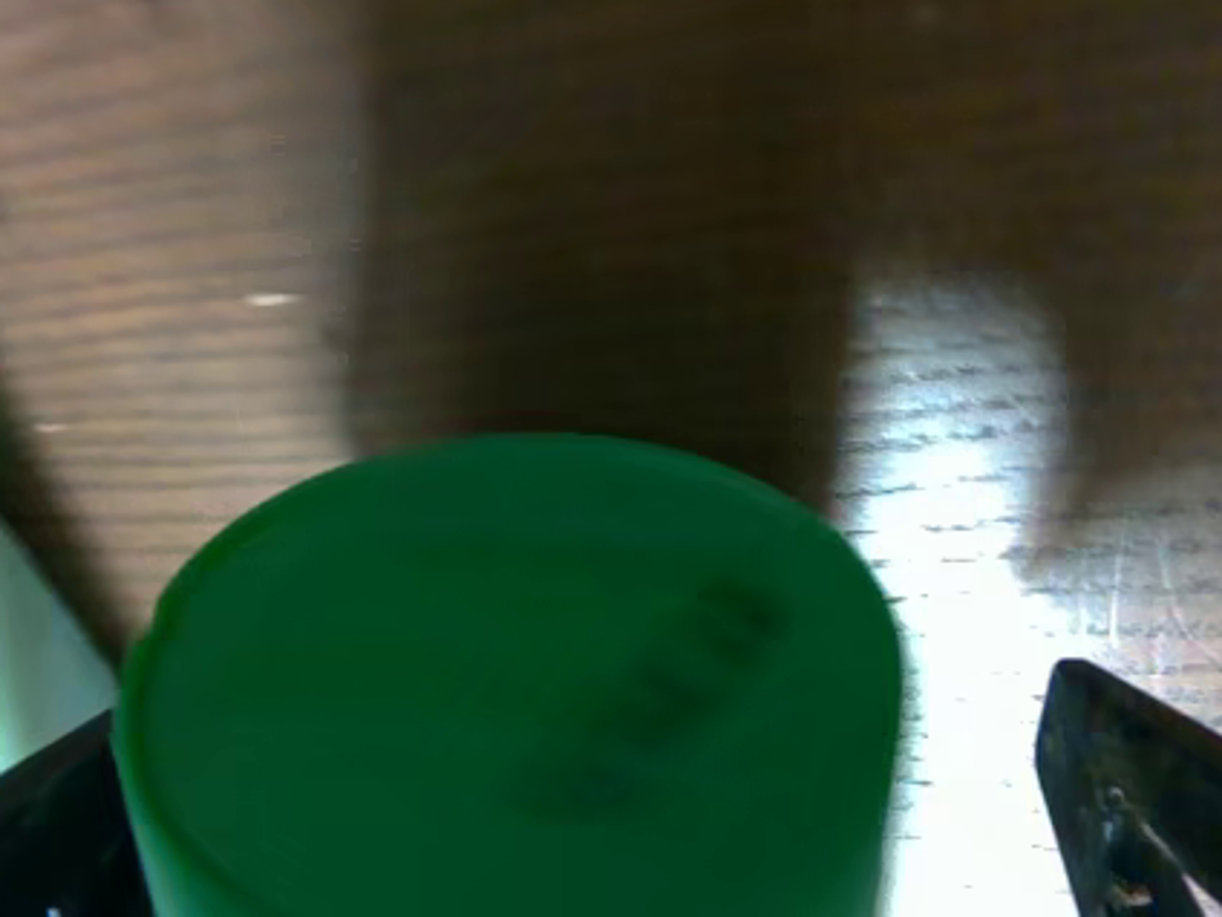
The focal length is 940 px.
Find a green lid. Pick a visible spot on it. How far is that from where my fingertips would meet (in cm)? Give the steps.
Where the fingertips would meet: pixel (594, 760), depth: about 9.5 cm
Green lid: pixel (520, 667), depth: about 7.4 cm
Forward = object depth - fingertip depth = 7.4 - 9.5 = -2.1 cm
Right of the fingertips: about -0.6 cm
Down from the fingertips: about -1.5 cm
Distance = sqrt(forward^2 + right^2 + down^2) = sqrt((-2.1)^2 + (-0.6)^2 + (-1.5)^2) = 2.6 cm
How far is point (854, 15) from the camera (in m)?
0.085
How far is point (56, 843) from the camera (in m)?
0.069
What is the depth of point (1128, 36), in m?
0.081
